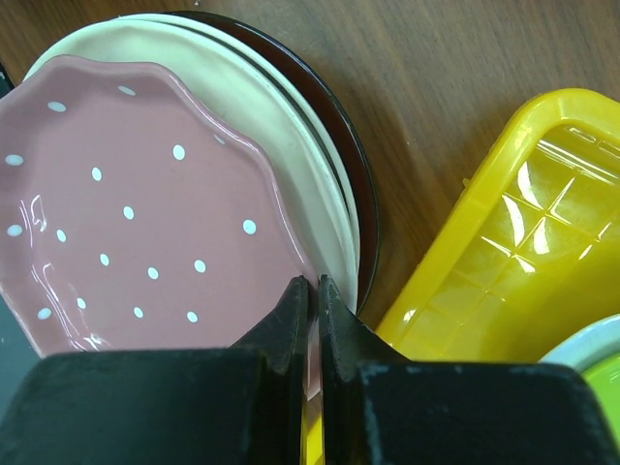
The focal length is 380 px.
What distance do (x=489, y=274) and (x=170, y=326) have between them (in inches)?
6.91

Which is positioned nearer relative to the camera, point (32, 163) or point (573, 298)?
point (32, 163)

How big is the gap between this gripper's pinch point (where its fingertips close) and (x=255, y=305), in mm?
35

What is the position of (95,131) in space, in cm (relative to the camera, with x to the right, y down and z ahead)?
(-9.9, -4.8, 16.8)

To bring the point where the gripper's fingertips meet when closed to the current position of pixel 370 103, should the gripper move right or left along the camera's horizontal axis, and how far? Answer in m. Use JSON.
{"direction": "right", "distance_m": 0.030}

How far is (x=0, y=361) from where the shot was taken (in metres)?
0.354

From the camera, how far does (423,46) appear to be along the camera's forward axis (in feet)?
0.626

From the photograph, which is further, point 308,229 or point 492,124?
point 492,124

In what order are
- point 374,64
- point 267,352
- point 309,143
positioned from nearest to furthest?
point 267,352 < point 309,143 < point 374,64

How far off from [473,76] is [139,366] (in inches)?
8.03

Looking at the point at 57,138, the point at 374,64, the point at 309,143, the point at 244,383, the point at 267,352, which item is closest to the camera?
the point at 244,383

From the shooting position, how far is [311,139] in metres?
0.143

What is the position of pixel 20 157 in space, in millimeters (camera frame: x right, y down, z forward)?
(-143, -39, 181)

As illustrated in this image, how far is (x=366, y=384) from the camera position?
3.2cm

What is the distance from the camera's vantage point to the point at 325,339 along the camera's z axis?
0.086 m

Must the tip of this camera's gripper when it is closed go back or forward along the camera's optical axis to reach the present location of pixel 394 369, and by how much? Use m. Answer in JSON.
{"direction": "back", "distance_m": 0.116}

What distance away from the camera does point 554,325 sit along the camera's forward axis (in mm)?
212

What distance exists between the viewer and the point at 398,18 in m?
0.190

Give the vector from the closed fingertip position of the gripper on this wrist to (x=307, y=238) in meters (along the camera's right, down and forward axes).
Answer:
(-0.003, -0.018, 0.001)

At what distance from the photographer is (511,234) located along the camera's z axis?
0.204 m

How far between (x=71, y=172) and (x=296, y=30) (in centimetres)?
13.7

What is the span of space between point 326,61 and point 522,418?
208 mm

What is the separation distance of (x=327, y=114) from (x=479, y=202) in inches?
2.81

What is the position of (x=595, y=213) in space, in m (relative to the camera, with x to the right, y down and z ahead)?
(0.140, -0.013, 0.190)

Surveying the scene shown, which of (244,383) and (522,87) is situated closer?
(244,383)

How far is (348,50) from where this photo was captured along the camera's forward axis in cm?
20.1

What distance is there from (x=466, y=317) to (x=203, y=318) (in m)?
0.149
